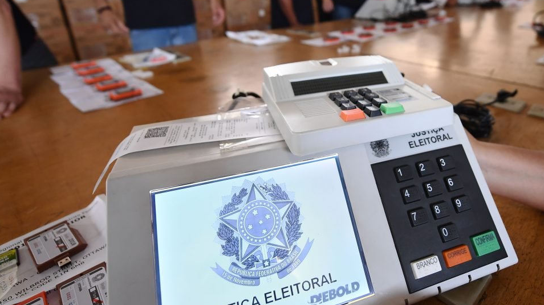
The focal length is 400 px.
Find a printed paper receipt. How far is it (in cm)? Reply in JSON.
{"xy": [193, 134], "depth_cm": 39.6}
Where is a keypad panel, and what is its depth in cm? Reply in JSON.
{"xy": [437, 215], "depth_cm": 38.4}
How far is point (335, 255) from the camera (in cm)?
35.6
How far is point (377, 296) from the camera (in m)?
0.35
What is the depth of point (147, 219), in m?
0.34
